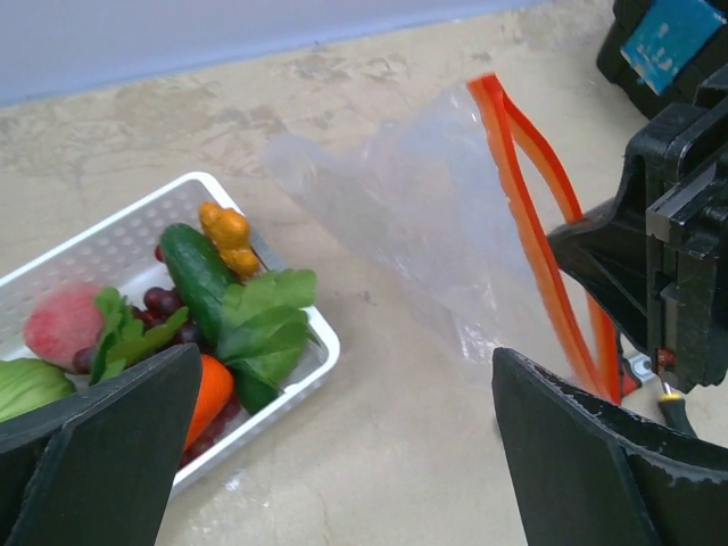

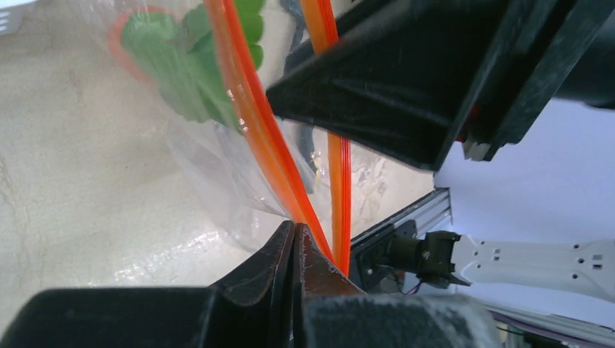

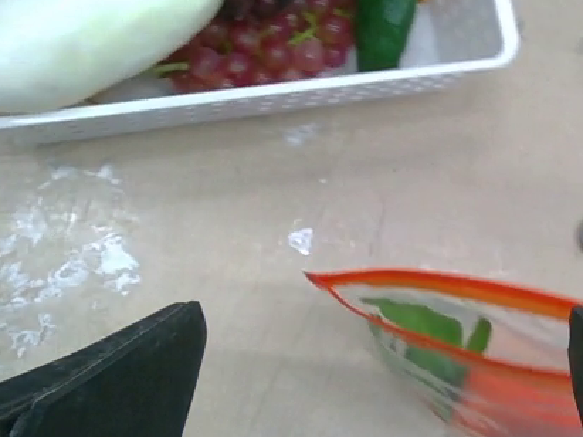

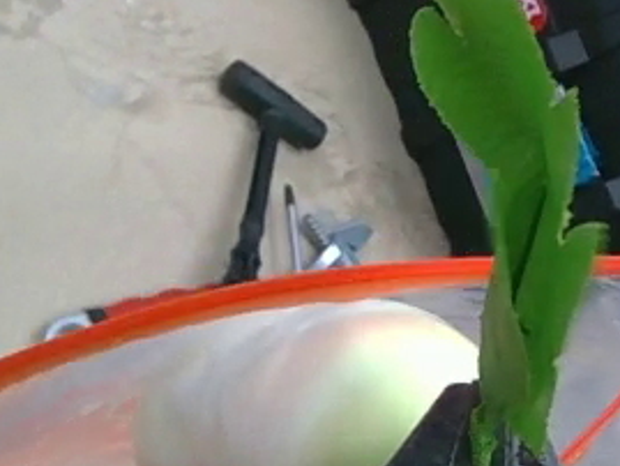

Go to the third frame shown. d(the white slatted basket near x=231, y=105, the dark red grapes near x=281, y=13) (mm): 76
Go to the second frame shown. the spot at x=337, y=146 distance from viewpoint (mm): 150
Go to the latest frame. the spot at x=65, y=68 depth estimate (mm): 560
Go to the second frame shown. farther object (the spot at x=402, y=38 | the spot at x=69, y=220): spot at x=69, y=220
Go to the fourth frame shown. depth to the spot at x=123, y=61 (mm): 587
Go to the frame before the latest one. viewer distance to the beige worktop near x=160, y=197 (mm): 395
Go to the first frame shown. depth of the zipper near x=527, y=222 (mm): 204
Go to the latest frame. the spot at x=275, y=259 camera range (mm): 603
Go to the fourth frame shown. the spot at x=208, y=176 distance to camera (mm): 600
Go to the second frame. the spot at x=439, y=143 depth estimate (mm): 123
